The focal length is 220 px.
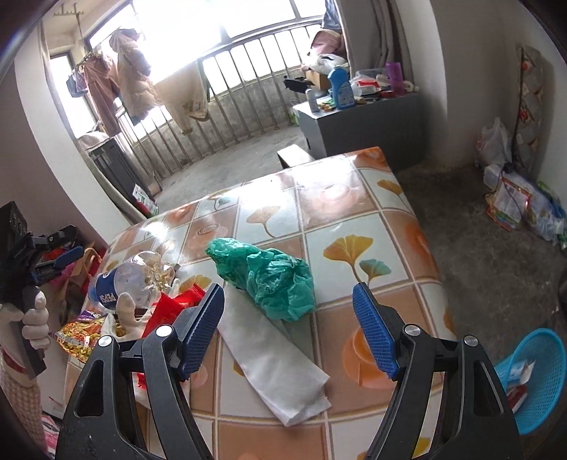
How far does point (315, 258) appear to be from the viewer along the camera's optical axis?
8.80 inches

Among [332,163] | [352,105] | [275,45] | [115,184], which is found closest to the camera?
[332,163]

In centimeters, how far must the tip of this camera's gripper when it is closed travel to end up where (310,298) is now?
4.7

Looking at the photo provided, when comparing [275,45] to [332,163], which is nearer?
[332,163]

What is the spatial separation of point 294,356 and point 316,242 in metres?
0.123

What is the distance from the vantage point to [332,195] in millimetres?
284

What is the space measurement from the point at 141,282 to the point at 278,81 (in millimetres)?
2150

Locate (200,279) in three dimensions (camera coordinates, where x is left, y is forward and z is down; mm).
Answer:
(114, 256, 59)

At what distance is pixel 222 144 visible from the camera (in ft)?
6.989

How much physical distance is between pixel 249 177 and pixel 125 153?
1.213m

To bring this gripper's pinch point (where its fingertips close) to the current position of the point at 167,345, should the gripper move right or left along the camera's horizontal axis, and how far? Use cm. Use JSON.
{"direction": "left", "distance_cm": 4.3}

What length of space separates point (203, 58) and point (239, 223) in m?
2.145

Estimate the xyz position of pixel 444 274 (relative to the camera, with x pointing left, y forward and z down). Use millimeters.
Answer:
(-513, 587, 136)

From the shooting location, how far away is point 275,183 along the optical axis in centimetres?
35.4

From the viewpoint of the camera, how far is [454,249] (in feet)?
2.057

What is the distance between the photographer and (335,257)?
0.216 meters

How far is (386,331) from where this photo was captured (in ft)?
0.241

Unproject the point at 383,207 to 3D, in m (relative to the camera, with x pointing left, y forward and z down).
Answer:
(-0.111, 0.243, -0.031)

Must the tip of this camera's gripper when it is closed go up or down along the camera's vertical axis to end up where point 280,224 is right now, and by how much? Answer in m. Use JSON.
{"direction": "up", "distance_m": 0.048}

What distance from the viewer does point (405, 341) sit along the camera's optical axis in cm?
6.7

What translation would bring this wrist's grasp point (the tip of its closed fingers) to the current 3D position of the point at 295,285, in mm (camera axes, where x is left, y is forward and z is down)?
(-3, 37, 4)

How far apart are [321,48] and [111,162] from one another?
5.850ft

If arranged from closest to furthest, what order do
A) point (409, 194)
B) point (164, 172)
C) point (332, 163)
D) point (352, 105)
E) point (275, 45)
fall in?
point (332, 163), point (352, 105), point (409, 194), point (275, 45), point (164, 172)

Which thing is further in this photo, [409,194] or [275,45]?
[275,45]

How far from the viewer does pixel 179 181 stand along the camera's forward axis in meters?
1.966

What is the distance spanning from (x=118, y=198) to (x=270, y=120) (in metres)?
1.600

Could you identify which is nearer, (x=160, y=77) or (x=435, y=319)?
(x=435, y=319)
